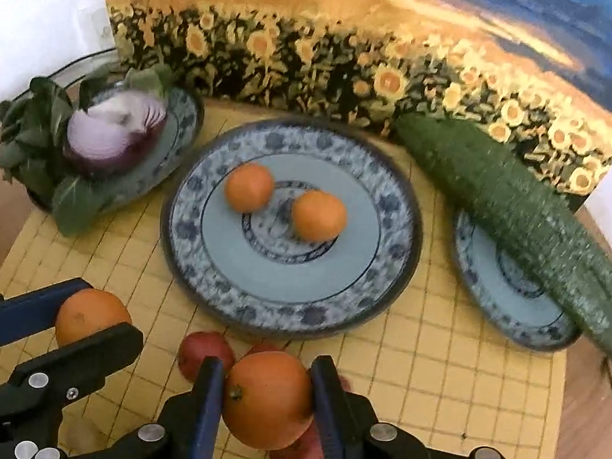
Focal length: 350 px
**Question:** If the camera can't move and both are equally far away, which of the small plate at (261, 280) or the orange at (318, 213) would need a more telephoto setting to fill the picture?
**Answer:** the orange

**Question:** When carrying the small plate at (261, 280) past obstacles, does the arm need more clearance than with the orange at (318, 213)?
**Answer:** yes

